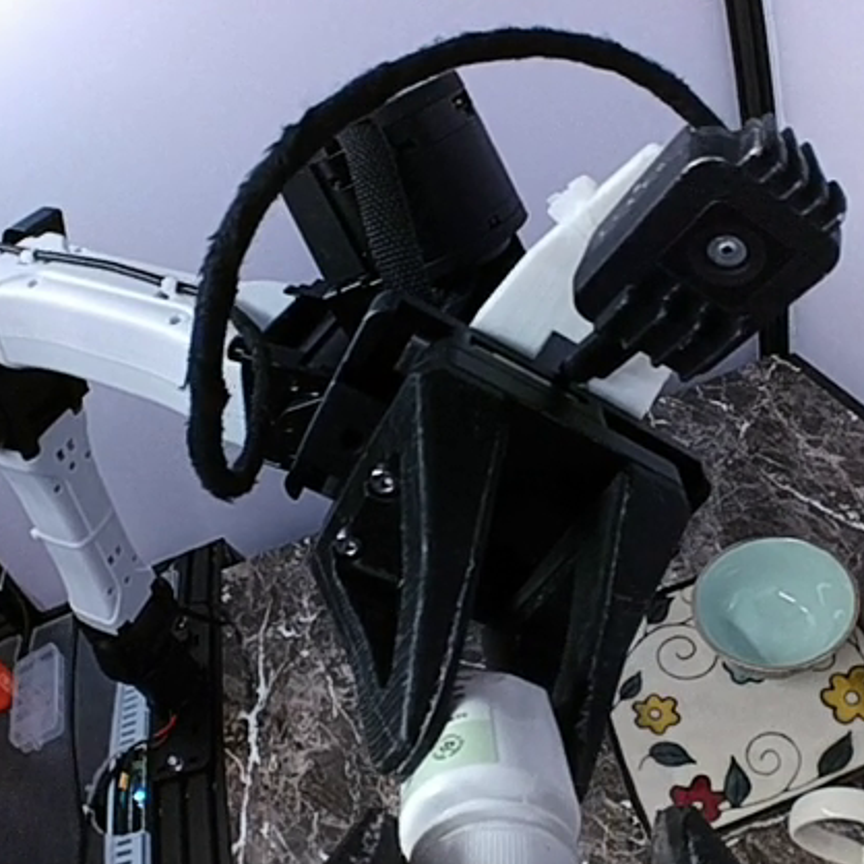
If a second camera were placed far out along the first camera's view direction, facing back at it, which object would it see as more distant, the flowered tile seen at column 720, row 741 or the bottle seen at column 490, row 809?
the bottle

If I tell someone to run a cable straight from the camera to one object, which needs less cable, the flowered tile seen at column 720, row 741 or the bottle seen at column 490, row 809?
the bottle

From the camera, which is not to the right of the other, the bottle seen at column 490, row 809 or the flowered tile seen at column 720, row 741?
the bottle

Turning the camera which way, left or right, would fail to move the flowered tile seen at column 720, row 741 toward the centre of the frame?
left

